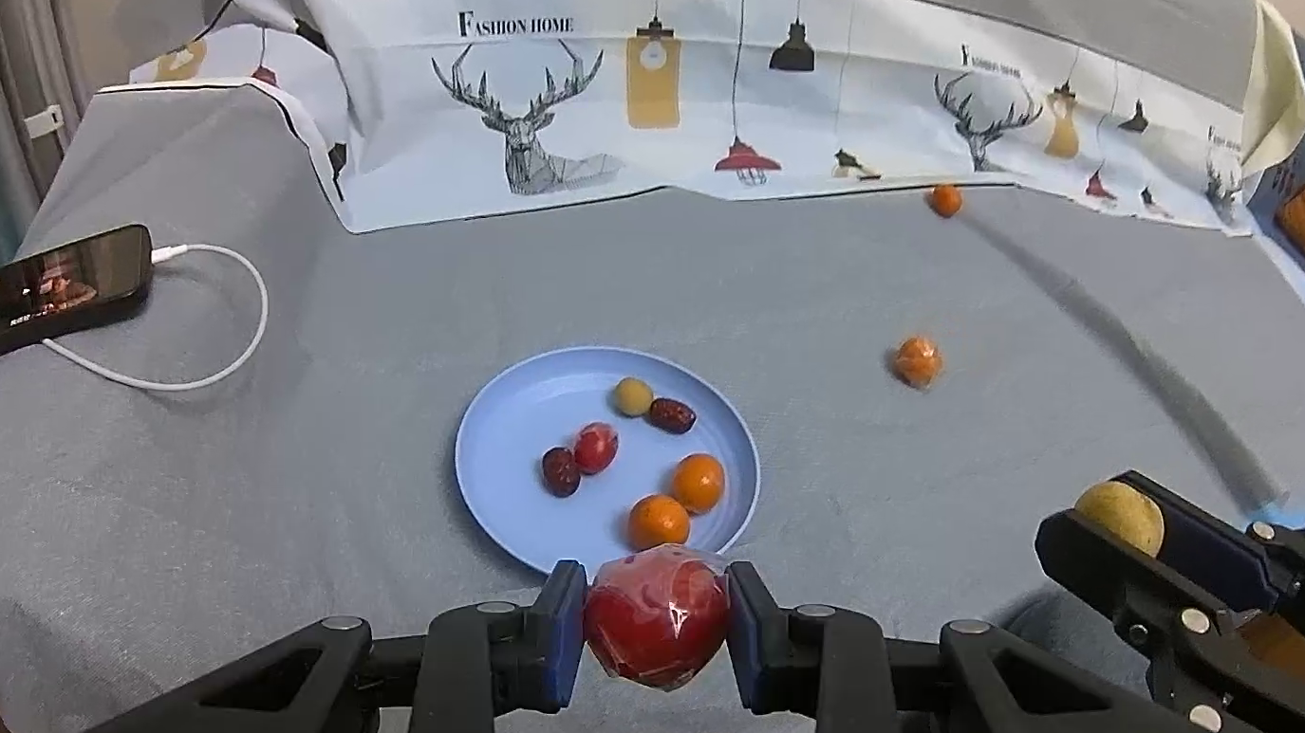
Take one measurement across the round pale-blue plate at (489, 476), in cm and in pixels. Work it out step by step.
Physical size ≈ 19.9 cm
Opposite edges: (457, 482), (749, 431)
Size in pixels = √((749 − 457)² + (482 − 431)²) = 296 px
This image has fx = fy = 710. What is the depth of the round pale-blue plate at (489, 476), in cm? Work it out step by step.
Distance = focal length × physical size ÷ size in pixels = 710 × 19.9 ÷ 296 = 47.7 cm
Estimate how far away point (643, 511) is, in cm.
41.6
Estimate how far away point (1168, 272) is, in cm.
78.6
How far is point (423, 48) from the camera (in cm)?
63.7
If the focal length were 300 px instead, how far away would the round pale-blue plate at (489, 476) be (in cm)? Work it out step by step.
Distance = focal length × physical size ÷ size in pixels = 300 × 19.9 ÷ 296 = 20.2 cm
